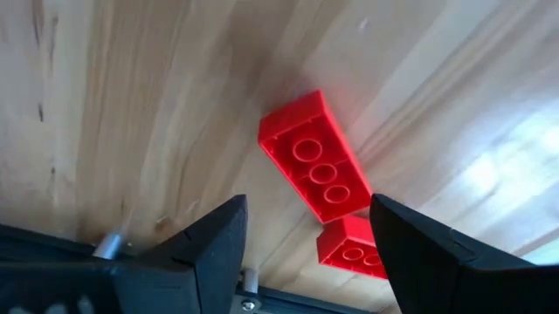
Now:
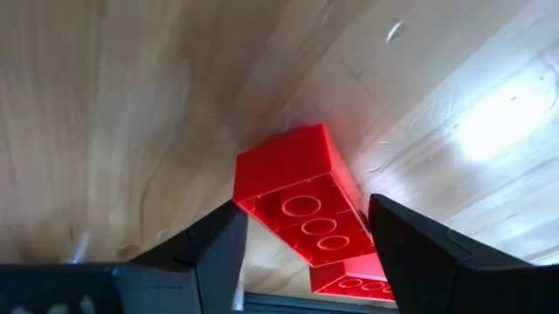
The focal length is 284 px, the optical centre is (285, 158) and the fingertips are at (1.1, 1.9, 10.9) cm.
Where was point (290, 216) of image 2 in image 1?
[300, 161]
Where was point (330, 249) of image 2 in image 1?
[335, 203]
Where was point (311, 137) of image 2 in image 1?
[312, 99]
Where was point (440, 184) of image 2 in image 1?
[420, 157]
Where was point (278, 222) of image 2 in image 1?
[291, 169]
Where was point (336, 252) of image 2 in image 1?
[340, 206]
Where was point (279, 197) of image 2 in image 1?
[291, 141]
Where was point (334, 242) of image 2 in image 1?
[337, 193]
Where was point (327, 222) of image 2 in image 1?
[330, 169]
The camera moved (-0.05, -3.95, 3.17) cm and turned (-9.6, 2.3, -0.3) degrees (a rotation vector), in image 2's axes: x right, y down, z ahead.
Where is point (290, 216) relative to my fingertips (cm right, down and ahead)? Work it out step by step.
Match in image 1: (300, 161)
Lens distortion: small
Without the rotation = (300, 161) rotated by (9.6, -2.3, 0.3) degrees = (289, 113)
Shift in y = 113 - 216 = -103 px
Pixels from centre = 113 - 158 = -45 px
Depth = (focal length · move down - pixels from centre · move ahead) / shift = (284 · (-3.95) - (-45) · 3.17) / (-103) = (-1121.8 - (-142.65)) / (-103) = -979.15 / (-103) = 9.5 cm
Right of the camera = (x - centre x) · depth / focal length = (290 - 285) · 9.5 / 284 = 0.2 cm
Down from the camera = (y - centre y) · depth / focal length = (216 - 158) · 9.5 / 284 = 1.9 cm
Offset = (right, down, depth) - fingertips = (0.2, 1.9, 9.5) - (1.1, 1.9, 10.9) = (-0.9, 0.0, -1.4) cm
Is that point where the fingertips would close? yes
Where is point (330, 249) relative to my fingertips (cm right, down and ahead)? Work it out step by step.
Match in image 1: (335, 203)
Lens distortion: small
Without the rotation = (335, 203) rotated by (9.6, -2.3, 0.3) degrees = (323, 155)
Shift in y = 155 - 249 = -94 px
Pixels from centre = 155 - 158 = -3 px
Depth = (focal length · move down - pixels from centre · move ahead) / shift = (284 · (-3.95) - (-3) · 3.17) / (-94) = (-1121.8 - (-9.51)) / (-94) = -1112.29 / (-94) = 11.8 cm
Right of the camera = (x - centre x) · depth / focal length = (330 - 285) · 11.8 / 284 = 1.9 cm
Down from the camera = (y - centre y) · depth / focal length = (249 - 158) · 11.8 / 284 = 3.8 cm
Offset = (right, down, depth) - fingertips = (1.9, 3.8, 11.8) - (1.1, 1.9, 10.9) = (0.8, 1.9, 0.9) cm
Is that point where the fingertips would close? no
